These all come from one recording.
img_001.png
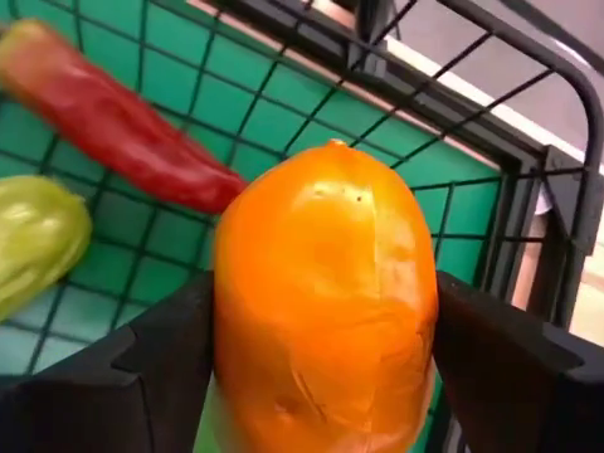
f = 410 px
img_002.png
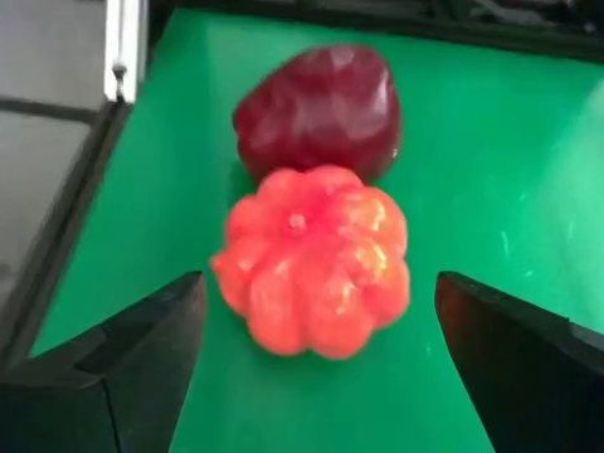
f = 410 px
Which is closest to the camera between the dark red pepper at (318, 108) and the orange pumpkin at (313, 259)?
the orange pumpkin
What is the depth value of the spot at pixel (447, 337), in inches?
4.0in
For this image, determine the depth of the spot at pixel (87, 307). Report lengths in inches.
7.5in
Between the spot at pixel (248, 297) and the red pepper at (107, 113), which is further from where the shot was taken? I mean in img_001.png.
the red pepper at (107, 113)
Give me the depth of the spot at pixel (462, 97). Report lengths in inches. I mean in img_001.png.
11.0in
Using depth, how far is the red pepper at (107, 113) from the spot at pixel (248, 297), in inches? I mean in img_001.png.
5.3in
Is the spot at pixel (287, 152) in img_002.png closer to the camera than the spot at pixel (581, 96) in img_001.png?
no
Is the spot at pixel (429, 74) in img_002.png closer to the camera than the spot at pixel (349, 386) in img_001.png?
no
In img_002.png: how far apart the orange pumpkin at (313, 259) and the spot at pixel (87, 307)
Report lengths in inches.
4.6in
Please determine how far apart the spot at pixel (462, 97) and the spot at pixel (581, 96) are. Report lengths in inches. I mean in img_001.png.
5.1in
